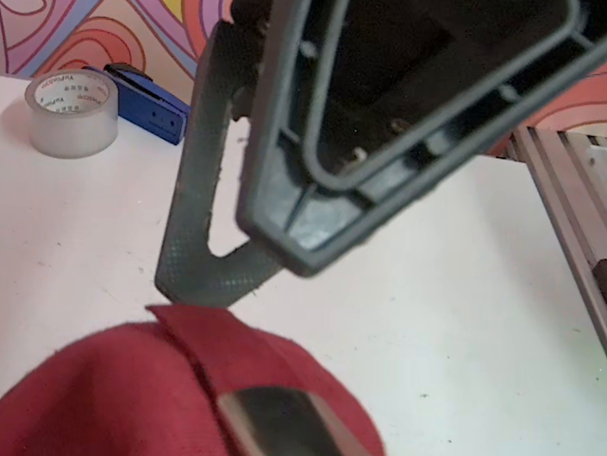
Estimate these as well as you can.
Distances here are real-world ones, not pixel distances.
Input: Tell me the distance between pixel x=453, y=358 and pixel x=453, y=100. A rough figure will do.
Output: 38 cm
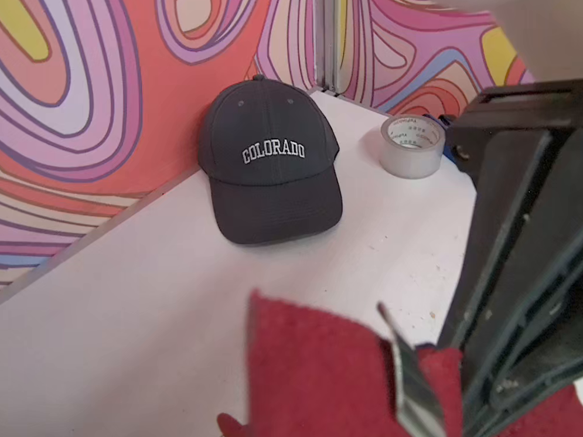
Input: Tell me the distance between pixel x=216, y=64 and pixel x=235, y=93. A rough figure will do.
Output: 11 cm
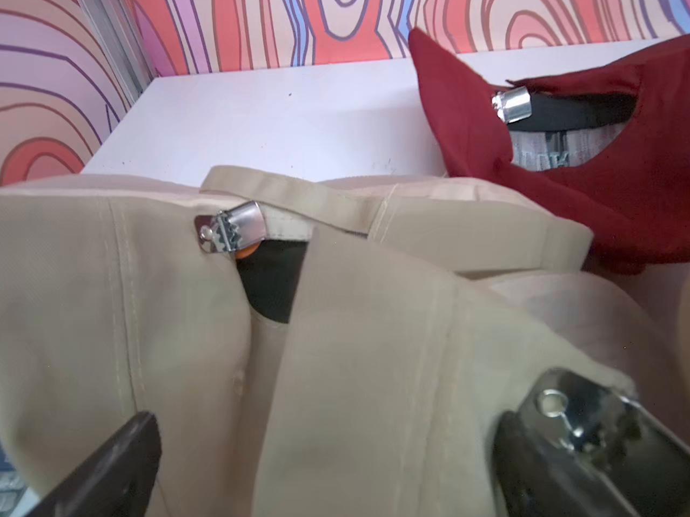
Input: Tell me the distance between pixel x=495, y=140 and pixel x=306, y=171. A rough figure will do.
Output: 14 cm
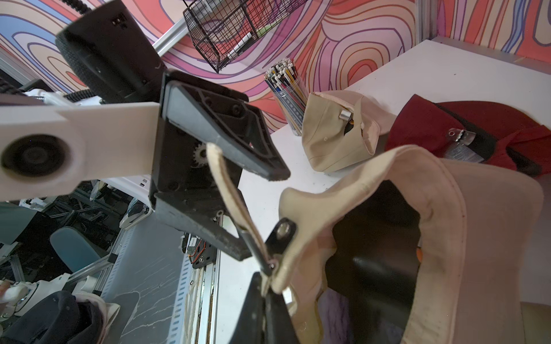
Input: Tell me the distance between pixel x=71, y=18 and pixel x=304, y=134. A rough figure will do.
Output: 63 cm
